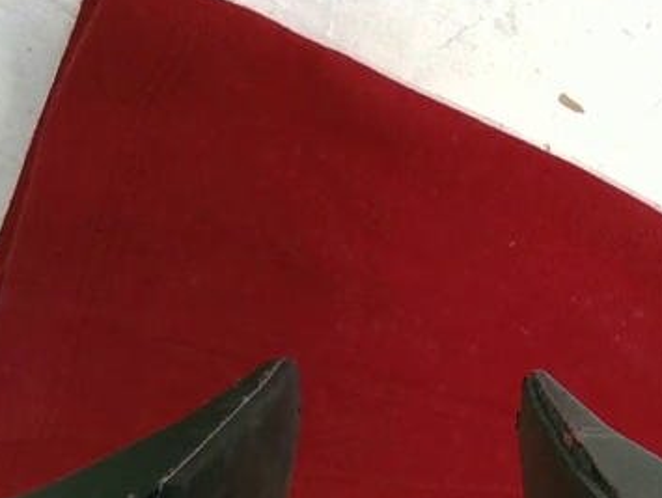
The surface at (x=88, y=103) appears at a camera distance of 0.19 metres.
The surface at (x=459, y=368) appears at a camera distance of 0.26 metres.
The surface at (x=124, y=127) appears at a camera distance of 0.20 metres.
The surface at (x=627, y=178) appears at a camera distance of 0.26 metres.
The surface at (x=297, y=269) appears at a camera distance of 0.23 metres.
